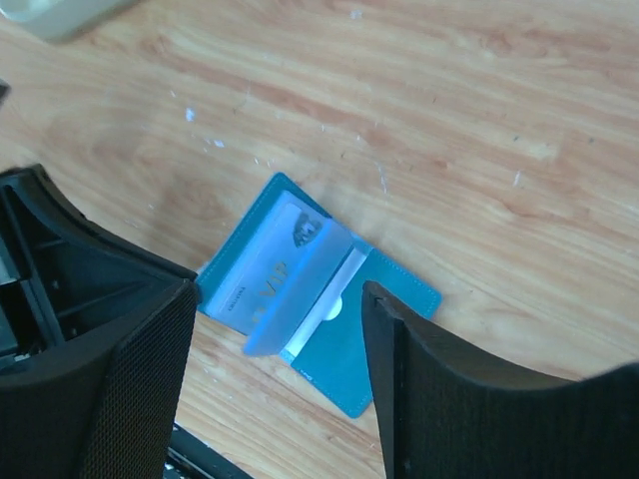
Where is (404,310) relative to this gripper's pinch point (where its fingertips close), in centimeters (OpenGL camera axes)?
(3.7, 0.0, 3.2)

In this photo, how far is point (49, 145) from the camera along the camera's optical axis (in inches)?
15.52

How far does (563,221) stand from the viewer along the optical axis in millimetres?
289

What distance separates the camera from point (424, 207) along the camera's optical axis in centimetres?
30.9

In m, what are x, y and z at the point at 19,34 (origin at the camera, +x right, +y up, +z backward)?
(-0.315, 0.215, -0.427)

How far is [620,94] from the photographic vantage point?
29.4 centimetres

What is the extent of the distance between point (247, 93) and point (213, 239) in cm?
12.6

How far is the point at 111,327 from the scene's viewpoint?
0.098 m

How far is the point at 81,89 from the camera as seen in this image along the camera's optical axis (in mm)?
397

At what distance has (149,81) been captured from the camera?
1.247 feet

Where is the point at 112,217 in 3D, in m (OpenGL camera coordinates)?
(-0.182, 0.020, -0.365)

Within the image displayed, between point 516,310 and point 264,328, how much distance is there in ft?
0.538

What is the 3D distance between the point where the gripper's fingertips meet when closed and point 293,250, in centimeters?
11.4

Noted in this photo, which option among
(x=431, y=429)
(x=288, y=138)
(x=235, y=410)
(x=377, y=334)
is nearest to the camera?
(x=431, y=429)

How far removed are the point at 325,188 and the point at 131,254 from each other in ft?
0.486

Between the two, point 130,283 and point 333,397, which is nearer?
point 130,283

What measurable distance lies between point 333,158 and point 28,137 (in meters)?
0.307

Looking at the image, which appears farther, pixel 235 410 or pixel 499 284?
pixel 235 410

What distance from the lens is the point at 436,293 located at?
293 millimetres

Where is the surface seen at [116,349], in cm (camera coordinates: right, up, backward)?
(-4.1, -2.2, -8.3)

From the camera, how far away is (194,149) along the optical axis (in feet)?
1.175

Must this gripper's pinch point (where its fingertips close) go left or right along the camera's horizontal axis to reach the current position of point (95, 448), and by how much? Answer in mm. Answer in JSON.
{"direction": "left", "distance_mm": 25}

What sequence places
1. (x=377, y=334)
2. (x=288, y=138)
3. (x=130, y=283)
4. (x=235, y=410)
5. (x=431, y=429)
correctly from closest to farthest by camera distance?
1. (x=431, y=429)
2. (x=377, y=334)
3. (x=130, y=283)
4. (x=235, y=410)
5. (x=288, y=138)

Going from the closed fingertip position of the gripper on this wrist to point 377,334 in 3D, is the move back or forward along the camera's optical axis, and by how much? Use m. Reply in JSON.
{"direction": "back", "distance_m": 0.030}

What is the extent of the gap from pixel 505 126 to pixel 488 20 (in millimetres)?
84

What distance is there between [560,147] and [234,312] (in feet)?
0.797
